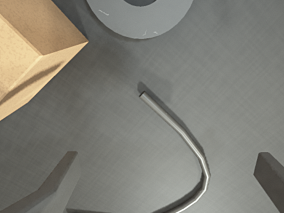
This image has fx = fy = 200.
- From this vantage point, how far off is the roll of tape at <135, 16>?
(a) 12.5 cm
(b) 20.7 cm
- a
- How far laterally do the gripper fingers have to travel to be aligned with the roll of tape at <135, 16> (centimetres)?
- Left 2.0 cm.
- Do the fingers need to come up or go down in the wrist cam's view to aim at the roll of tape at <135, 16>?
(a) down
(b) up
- b
